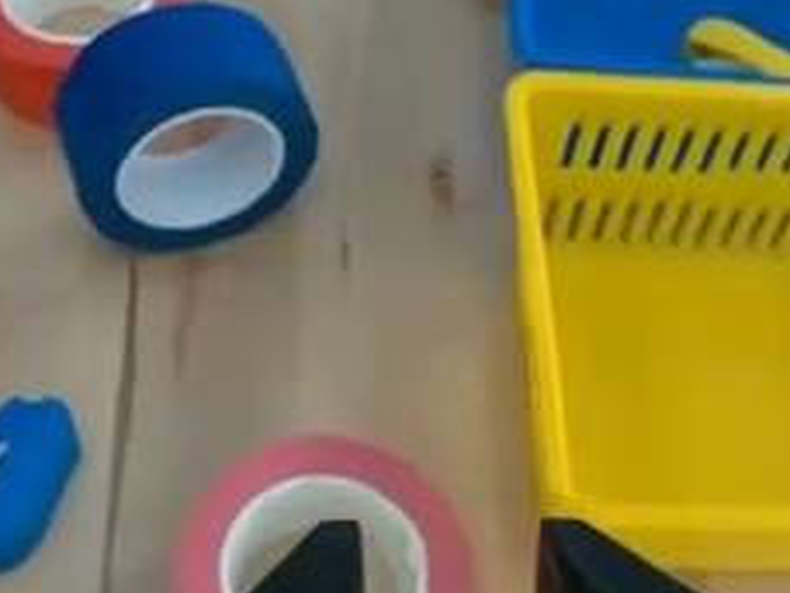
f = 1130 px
**Question:** Hauling the pink tape roll near (317, 480) over to the blue tape roll near (185, 67), which side of the pink tape roll near (317, 480) is the leading side, right or left?
**Answer:** left

**Question:** If a spotlight sweeping sideways lit the blue tape roll near (185, 67) first and then the pink tape roll near (317, 480), which way was it moving, left or right?
**Answer:** right

